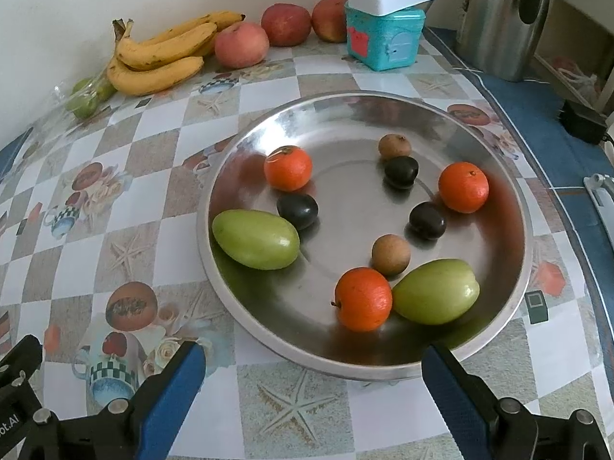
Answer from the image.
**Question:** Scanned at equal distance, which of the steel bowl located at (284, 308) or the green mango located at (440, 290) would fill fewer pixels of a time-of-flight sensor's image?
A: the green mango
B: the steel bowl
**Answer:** A: the green mango

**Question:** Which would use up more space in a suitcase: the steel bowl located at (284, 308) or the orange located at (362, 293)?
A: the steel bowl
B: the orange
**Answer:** A: the steel bowl

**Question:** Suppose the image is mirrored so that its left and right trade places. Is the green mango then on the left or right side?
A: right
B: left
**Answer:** B: left

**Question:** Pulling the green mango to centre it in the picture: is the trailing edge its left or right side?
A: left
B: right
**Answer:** B: right

